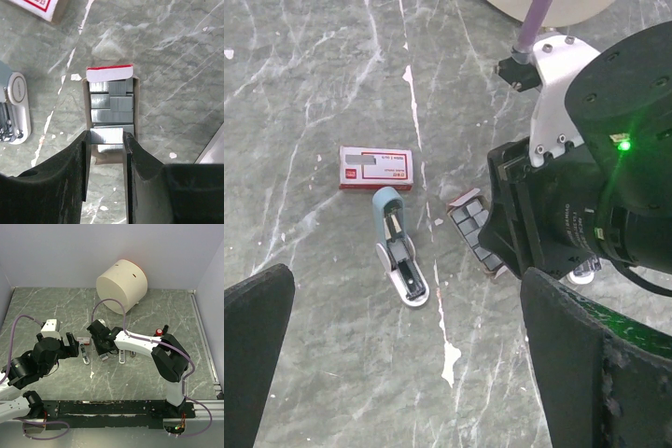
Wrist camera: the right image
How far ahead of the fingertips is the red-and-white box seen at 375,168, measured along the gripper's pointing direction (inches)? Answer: 7.8 inches
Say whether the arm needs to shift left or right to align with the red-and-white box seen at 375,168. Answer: left
